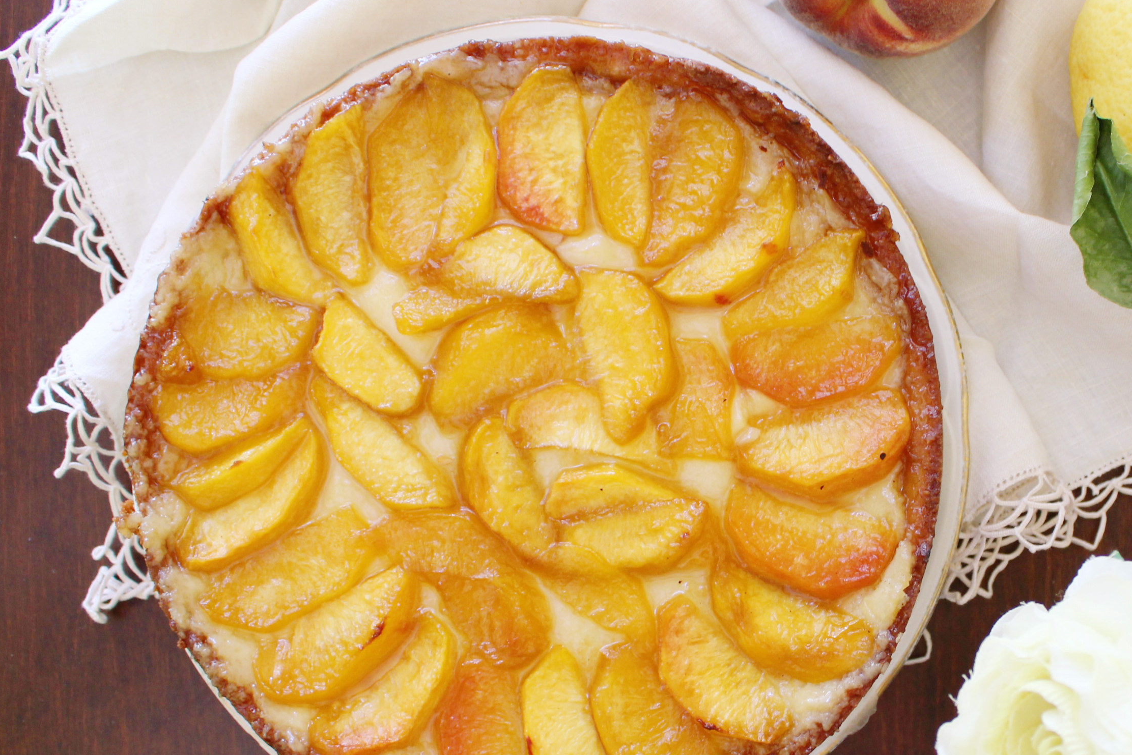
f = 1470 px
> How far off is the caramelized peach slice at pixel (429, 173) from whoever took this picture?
0.44 m.
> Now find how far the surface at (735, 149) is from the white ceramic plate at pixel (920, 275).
0.07 m.
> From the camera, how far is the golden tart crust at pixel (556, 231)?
0.43 m.
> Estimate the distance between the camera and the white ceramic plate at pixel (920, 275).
0.44 m.
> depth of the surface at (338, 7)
0.45 m.
